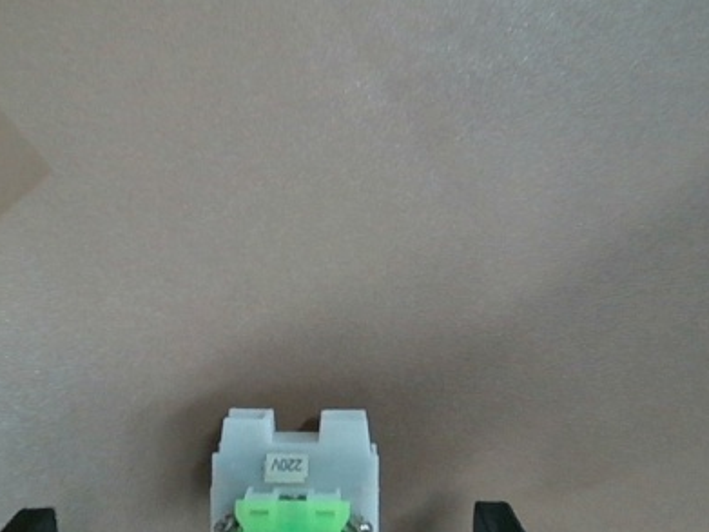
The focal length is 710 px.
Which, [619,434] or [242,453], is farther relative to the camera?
[619,434]

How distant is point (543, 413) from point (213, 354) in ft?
0.27

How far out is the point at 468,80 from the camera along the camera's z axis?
172 millimetres

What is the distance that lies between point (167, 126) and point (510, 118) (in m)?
0.08

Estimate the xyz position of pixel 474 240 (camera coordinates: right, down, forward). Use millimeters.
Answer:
(29, -6, 173)

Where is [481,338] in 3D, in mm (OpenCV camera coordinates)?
(31, 18, 174)

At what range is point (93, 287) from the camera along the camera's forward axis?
16.9 cm

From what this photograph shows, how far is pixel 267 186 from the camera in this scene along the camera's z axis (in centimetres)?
17.0

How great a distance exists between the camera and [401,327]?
0.566ft

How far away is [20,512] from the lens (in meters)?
0.14

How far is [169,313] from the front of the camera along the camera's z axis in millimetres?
170

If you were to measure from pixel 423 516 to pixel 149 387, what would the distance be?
74 mm

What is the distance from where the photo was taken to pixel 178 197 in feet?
0.56

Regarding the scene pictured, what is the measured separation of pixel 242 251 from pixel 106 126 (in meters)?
0.04

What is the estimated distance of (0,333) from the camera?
168mm

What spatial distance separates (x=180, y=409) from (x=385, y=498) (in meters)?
0.06

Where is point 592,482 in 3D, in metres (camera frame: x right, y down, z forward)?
(0.058, 0.053, 0.176)

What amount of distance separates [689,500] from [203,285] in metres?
0.13

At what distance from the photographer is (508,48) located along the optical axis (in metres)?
0.17
